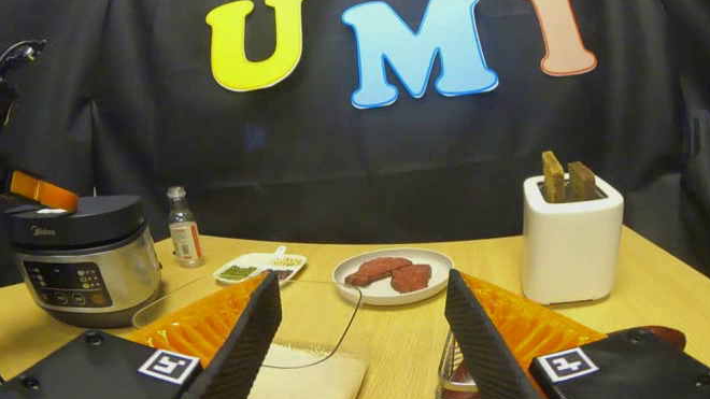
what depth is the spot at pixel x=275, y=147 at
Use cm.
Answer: I'd estimate 84.6 cm.
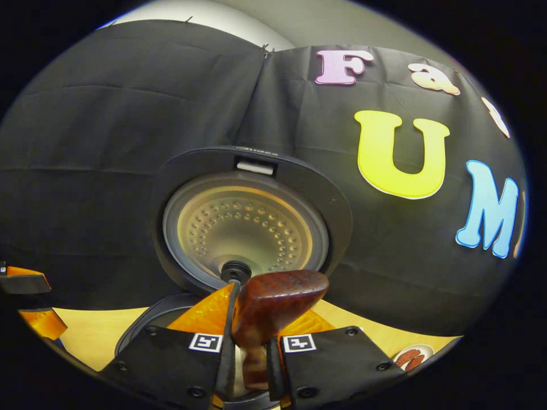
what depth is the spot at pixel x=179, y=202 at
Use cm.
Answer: I'd estimate 15.1 cm.
